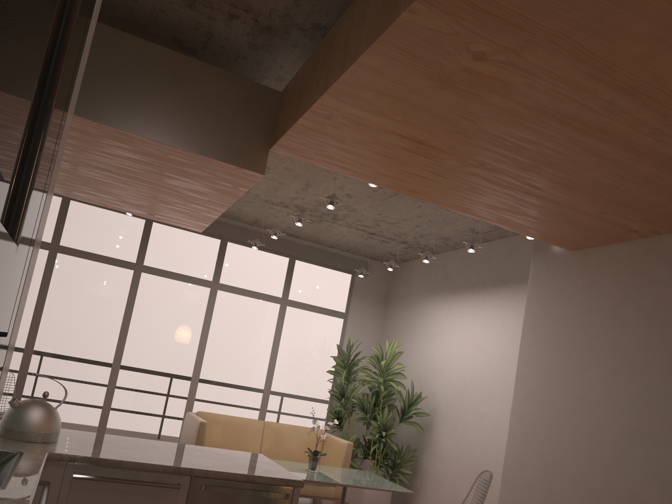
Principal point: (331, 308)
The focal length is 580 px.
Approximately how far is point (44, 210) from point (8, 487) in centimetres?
176

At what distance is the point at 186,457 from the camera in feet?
9.81

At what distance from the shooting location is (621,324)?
13.4ft

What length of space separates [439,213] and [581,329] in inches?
90.0

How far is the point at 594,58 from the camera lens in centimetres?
221

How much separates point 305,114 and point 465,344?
440 centimetres

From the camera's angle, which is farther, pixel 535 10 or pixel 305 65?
pixel 305 65

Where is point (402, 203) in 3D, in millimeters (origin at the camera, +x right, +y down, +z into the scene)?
(748, -1103, 6114)

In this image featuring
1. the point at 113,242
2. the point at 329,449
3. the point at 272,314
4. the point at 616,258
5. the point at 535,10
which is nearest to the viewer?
the point at 535,10

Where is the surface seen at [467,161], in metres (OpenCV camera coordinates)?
(0.78, -0.85, 3.34)

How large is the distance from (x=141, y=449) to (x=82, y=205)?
5275 millimetres

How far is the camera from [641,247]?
4.07 metres

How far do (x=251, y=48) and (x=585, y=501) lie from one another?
12.4 feet

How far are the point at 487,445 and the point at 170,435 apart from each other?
4.06m

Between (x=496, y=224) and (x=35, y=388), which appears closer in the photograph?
(x=496, y=224)

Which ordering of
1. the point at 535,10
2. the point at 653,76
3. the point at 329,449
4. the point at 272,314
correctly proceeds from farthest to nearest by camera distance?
the point at 272,314 > the point at 329,449 > the point at 653,76 > the point at 535,10

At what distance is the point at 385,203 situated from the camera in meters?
6.22

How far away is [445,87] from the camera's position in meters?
2.61

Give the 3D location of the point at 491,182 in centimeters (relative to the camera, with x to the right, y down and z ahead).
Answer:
(99, -78, 357)

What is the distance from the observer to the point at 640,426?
12.4ft

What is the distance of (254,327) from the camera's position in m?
8.14

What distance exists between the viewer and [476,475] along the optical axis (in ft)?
20.4
